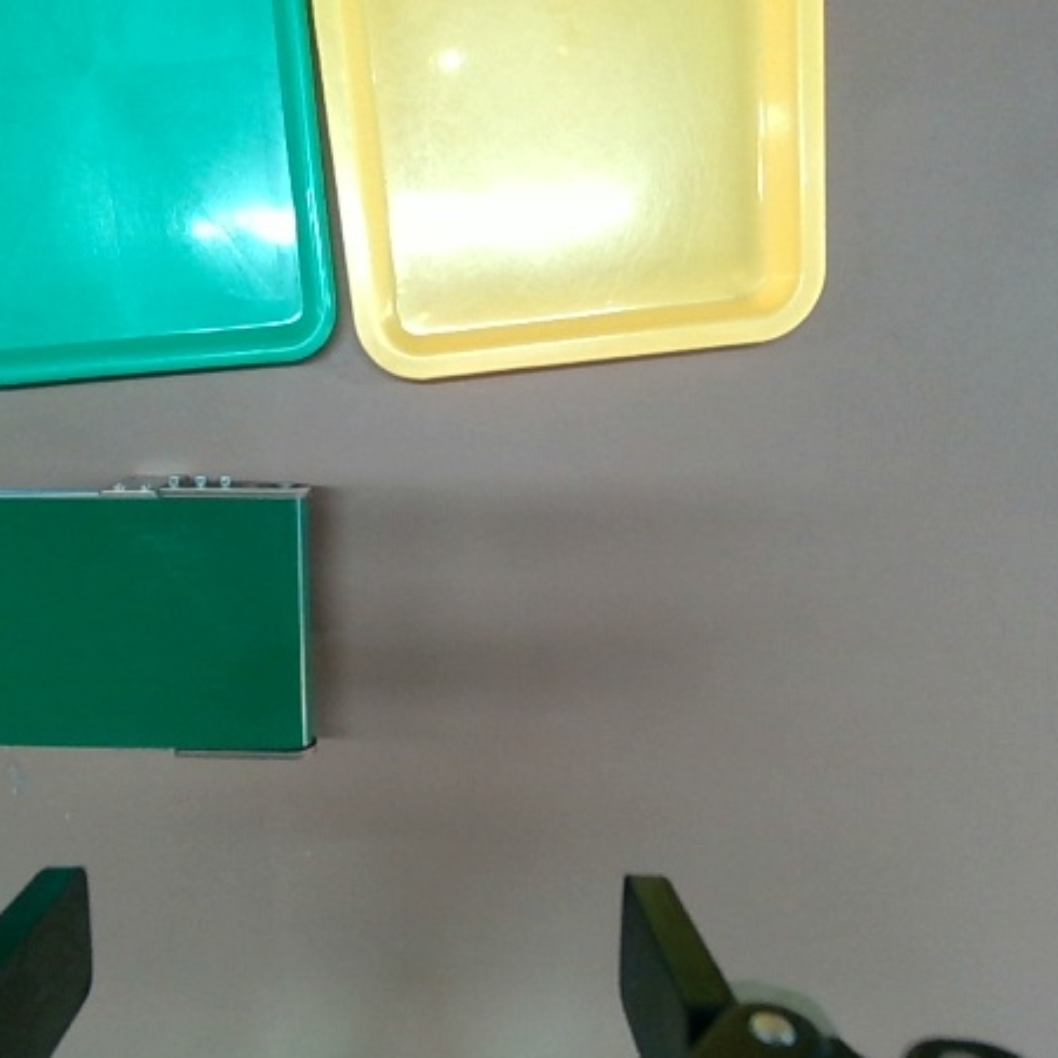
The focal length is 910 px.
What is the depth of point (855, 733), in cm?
59.4
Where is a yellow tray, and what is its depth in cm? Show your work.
Pixel: (575, 181)
Edge pixels: (338, 190), (822, 190)
Apparent span = 822 - 338 = 484 px
Real span ≈ 26.7 cm
Distance = focal length · real span / apparent span = 910 · 26.7 / 484 = 50.2 cm
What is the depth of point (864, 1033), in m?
0.650
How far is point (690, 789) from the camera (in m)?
0.607
